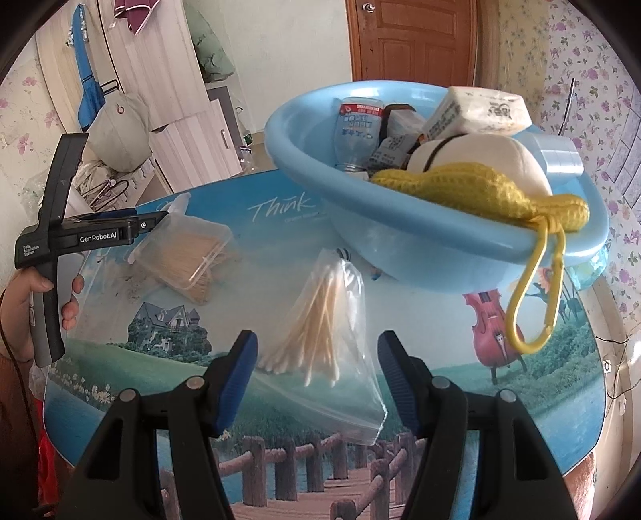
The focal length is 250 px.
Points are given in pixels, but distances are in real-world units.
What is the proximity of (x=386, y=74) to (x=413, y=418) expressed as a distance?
5.661 feet

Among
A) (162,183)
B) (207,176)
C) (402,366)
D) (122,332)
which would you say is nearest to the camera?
(402,366)

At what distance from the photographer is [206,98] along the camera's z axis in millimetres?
637

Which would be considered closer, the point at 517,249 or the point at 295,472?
the point at 517,249

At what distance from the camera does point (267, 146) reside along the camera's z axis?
119 mm

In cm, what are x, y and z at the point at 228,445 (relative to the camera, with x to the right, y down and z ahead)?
(-5.3, 10.5, 11.2)

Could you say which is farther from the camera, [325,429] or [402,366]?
[325,429]

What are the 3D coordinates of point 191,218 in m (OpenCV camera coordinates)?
(-0.109, -0.045, 0.191)

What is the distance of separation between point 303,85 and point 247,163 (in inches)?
24.63

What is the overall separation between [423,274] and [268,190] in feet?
0.617

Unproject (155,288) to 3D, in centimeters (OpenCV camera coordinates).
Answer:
(-14.9, 1.7, 19.1)

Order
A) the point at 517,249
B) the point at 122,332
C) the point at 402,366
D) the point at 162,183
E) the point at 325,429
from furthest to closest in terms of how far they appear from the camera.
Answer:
the point at 162,183, the point at 122,332, the point at 325,429, the point at 402,366, the point at 517,249

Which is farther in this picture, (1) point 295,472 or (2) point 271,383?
(2) point 271,383

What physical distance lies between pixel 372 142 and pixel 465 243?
0.160 metres

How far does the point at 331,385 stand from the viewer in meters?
0.131

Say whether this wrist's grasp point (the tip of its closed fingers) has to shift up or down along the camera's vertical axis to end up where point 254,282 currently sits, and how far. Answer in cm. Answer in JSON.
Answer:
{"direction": "up", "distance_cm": 2.7}

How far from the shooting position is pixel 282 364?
13.4cm

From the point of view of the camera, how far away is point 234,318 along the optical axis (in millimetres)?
164

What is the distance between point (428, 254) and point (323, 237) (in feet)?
0.354

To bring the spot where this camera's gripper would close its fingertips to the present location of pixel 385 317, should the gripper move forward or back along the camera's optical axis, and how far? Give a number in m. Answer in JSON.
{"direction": "forward", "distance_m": 0.023}

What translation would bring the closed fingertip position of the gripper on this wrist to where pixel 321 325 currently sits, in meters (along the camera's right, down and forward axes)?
(0.001, -0.006, 0.006)

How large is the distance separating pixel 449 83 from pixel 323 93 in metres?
1.727

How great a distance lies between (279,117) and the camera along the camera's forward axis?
5.57 inches

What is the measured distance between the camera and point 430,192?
81 millimetres

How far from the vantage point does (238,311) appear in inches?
6.59

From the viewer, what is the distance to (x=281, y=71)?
1.107 m

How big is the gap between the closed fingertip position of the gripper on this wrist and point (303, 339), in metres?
0.011
